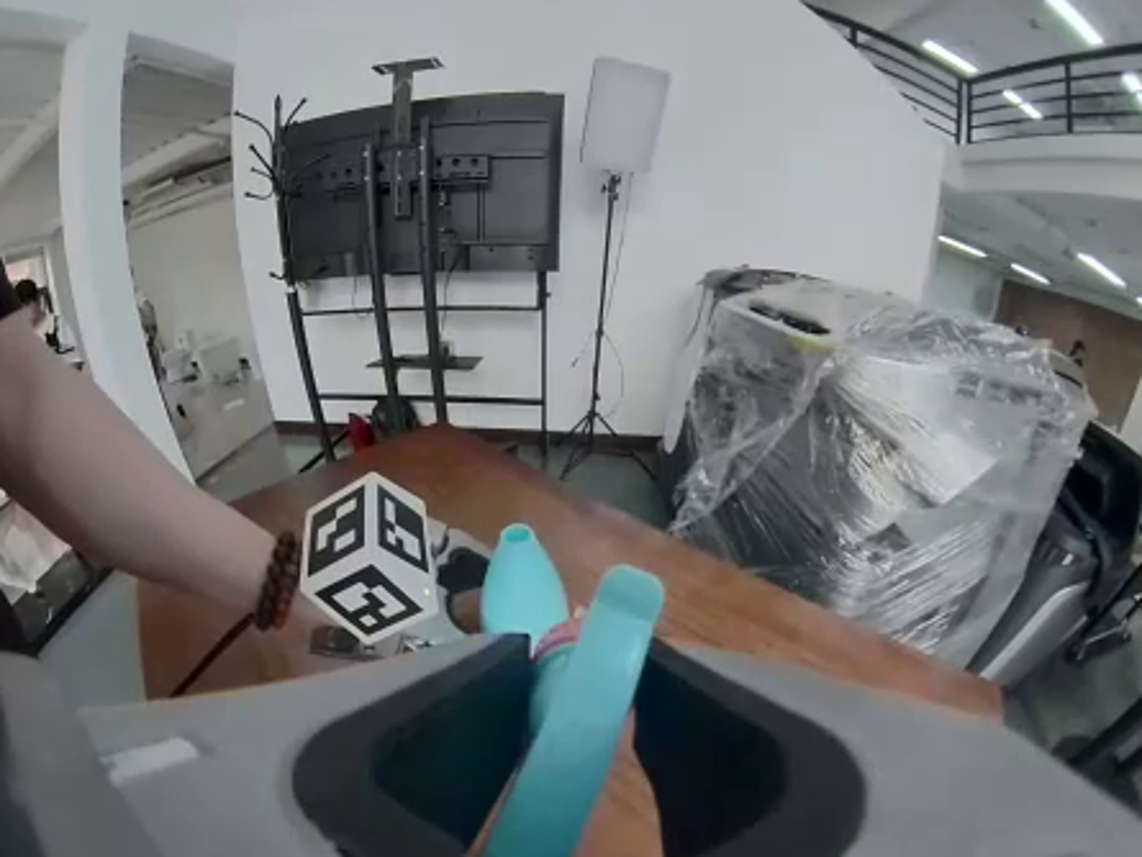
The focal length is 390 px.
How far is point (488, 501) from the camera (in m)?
0.545
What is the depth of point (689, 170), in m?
1.365
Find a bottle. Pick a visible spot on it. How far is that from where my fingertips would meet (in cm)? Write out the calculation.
Where the fingertips would meet: at (560, 624), depth ≈ 10.7 cm
Bottle: at (524, 576), depth ≈ 27.7 cm
Ahead = object depth - fingertip depth = 27.7 - 10.7 = 17.0 cm
Right of the fingertips ≈ -3.7 cm
Down from the fingertips ≈ 4.6 cm
Straight-line distance = √(ahead² + right² + down²) = √(17.0² + (-3.7)² + 4.6²) = 18.0 cm
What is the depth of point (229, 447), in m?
2.024
